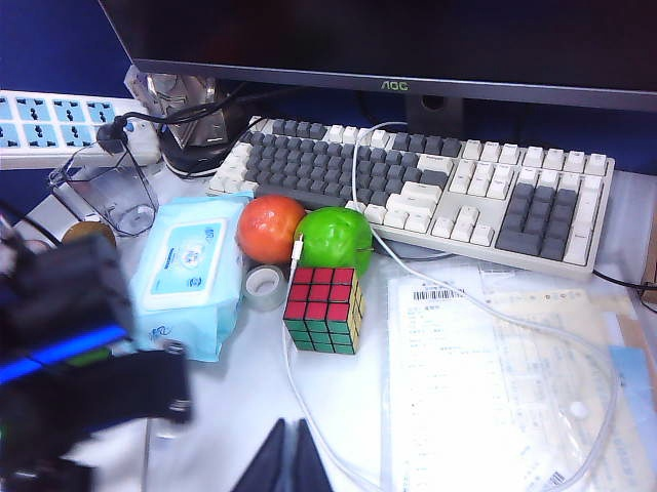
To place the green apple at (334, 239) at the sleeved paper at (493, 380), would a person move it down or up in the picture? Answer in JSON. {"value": "down"}
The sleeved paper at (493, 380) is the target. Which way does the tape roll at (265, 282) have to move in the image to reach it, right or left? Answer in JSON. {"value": "right"}
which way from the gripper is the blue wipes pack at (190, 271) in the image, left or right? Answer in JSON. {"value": "left"}
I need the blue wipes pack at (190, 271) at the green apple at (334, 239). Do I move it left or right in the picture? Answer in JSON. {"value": "right"}
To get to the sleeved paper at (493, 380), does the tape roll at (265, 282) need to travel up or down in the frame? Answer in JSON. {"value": "down"}
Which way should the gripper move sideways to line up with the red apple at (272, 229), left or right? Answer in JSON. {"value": "left"}
